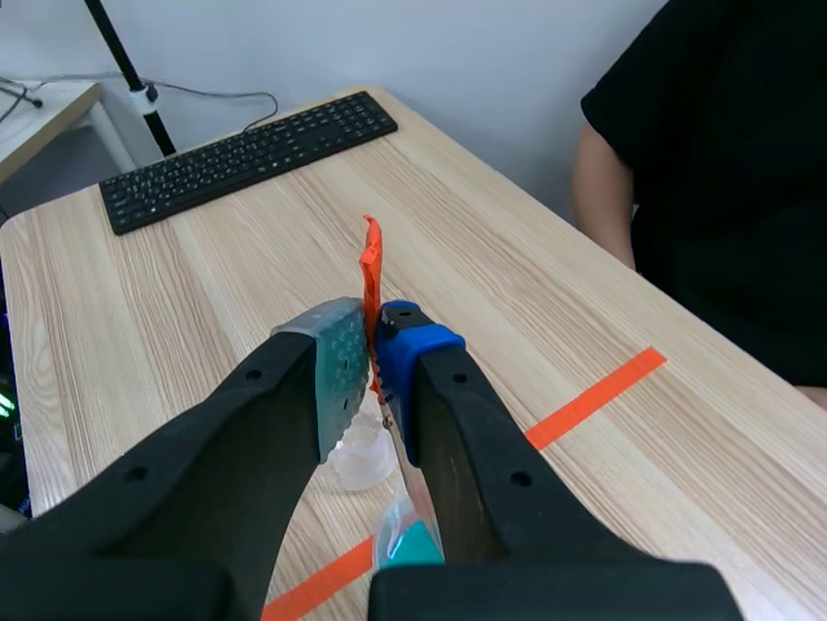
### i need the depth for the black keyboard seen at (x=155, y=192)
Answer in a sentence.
By my estimate, the black keyboard seen at (x=155, y=192) is 26.8 inches from the camera.

